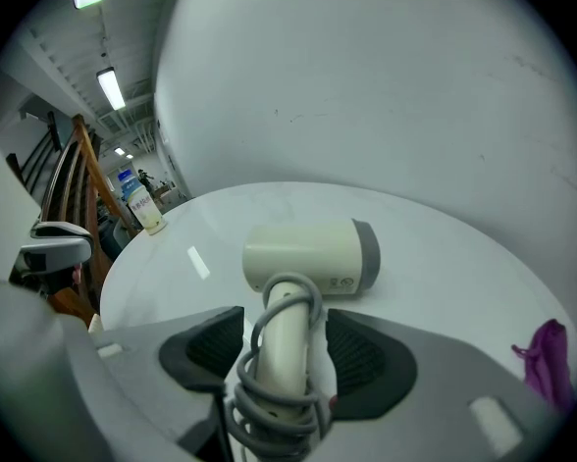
Would you say the point at (275, 285) lies more than 0.068 m from where the camera is? (Y/N) Y.
Locate the cream hair dryer and estimate the distance from the camera (metres). (Use None if it's out of view.) (307, 260), 0.114 m
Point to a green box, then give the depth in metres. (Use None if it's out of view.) None
